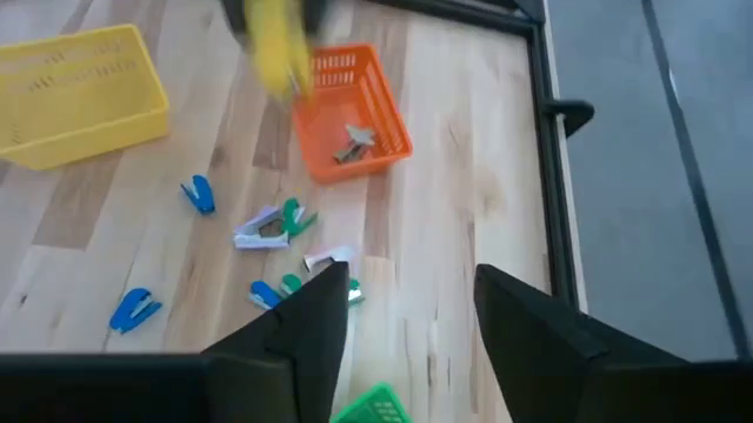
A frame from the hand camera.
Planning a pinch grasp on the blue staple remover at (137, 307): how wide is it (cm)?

2.6

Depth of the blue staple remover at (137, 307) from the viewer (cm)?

33.8

